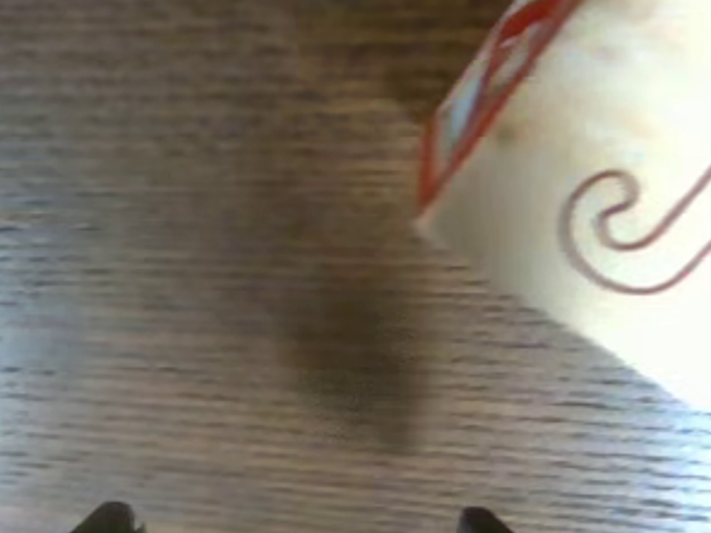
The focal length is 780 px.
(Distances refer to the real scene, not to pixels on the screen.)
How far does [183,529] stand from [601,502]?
6.2 cm

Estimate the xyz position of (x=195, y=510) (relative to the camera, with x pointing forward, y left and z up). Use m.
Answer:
(0.118, 0.025, -0.037)

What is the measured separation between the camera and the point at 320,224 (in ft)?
0.312

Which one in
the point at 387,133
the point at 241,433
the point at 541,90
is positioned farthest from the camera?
the point at 241,433

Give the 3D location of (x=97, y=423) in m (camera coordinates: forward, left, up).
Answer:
(0.113, 0.038, -0.023)

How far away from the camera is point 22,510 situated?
0.122m

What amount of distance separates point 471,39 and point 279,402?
5.4 cm

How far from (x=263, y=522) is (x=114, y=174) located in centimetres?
5.7

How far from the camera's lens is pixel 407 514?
4.47 inches

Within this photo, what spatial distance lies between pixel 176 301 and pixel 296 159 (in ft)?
0.086

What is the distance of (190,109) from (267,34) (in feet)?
0.042

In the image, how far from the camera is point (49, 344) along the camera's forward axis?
0.352 feet

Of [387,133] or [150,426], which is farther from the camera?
[150,426]

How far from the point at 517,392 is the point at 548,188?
0.165 ft

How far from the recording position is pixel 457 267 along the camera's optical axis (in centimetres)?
9.6

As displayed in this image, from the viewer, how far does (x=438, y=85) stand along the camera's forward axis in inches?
3.40

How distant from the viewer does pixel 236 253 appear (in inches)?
3.86

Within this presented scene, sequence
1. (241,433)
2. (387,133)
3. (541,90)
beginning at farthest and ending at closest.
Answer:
(241,433)
(387,133)
(541,90)

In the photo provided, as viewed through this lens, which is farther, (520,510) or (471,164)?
(520,510)

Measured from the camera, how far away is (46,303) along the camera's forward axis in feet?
0.343

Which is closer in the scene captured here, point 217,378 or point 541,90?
point 541,90

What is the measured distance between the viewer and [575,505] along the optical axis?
110mm

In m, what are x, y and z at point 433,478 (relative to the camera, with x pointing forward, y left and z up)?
(0.110, -0.011, -0.030)
